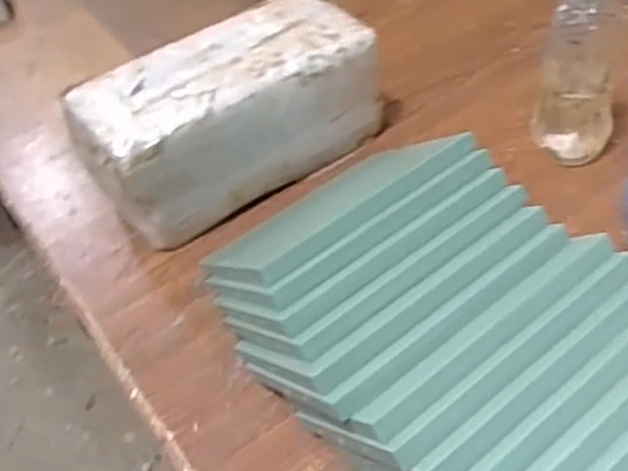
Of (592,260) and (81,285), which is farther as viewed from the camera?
(81,285)

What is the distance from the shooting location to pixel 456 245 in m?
0.411

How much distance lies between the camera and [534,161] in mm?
573

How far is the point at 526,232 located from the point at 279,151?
21.3 cm

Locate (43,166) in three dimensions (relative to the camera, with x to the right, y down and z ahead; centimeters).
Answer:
(-21.9, -5.5, 60.5)

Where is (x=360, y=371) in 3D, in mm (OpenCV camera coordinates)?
(24, 69, 358)

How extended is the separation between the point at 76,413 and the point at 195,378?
971 millimetres

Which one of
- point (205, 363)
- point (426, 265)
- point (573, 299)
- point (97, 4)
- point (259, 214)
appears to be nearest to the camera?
point (573, 299)

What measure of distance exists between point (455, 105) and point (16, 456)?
1077 mm

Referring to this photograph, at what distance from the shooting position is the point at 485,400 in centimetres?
33.1

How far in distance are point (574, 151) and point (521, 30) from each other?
0.645ft

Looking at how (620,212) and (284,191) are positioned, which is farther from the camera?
(284,191)

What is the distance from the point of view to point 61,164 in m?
0.613

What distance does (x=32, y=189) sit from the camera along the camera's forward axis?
22.78 inches

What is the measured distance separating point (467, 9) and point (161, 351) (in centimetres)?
47.0

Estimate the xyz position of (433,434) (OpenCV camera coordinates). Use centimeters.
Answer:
(5.5, 9.2, 32.0)

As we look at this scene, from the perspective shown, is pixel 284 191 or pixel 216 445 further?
pixel 284 191

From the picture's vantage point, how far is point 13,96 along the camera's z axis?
0.676 meters

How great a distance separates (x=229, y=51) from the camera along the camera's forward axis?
533 millimetres

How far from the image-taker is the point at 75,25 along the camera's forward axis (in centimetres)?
77.5

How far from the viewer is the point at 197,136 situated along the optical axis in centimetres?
49.9

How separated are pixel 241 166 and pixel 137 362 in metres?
0.159

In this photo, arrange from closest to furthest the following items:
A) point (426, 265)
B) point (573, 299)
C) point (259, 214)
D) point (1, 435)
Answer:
point (573, 299) < point (426, 265) < point (259, 214) < point (1, 435)
